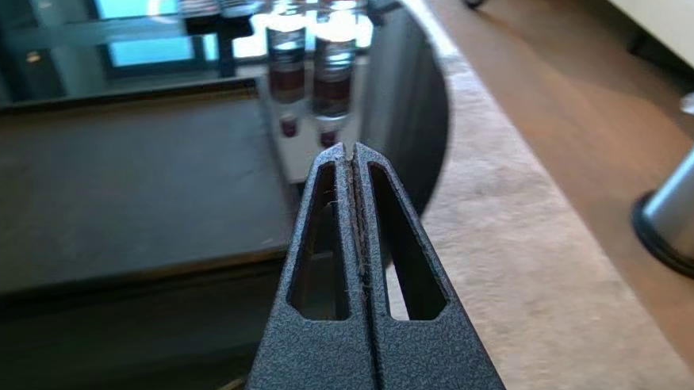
Depth reading at the tray at pixel (74, 189)?
Answer: around 47.4 cm
Need depth of the point at (124, 116) from the camera.
Answer: around 54.7 cm
From where this photo was taken, how far away is the point at (539, 196)?
Answer: around 114.8 cm
How far off is the point at (593, 275) from whoever took this picture?
Answer: around 101.7 cm
what's the real distance the point at (539, 196) to the tray at pixel (74, 189)
Answer: around 95.0 cm
What's the depth to the point at (588, 32)?
Answer: around 166.2 cm
Camera distance of the point at (166, 265)?
Answer: around 41.9 cm
